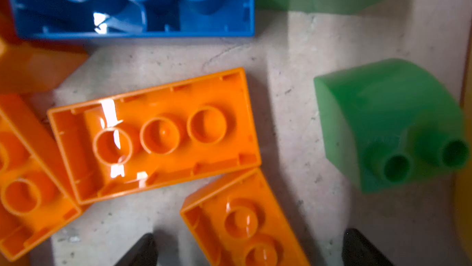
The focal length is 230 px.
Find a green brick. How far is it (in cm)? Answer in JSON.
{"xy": [393, 127], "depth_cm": 6.4}
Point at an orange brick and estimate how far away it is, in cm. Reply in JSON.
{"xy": [144, 140], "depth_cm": 7.8}
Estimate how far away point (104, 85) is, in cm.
8.7
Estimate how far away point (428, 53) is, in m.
0.090
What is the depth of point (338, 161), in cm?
8.1
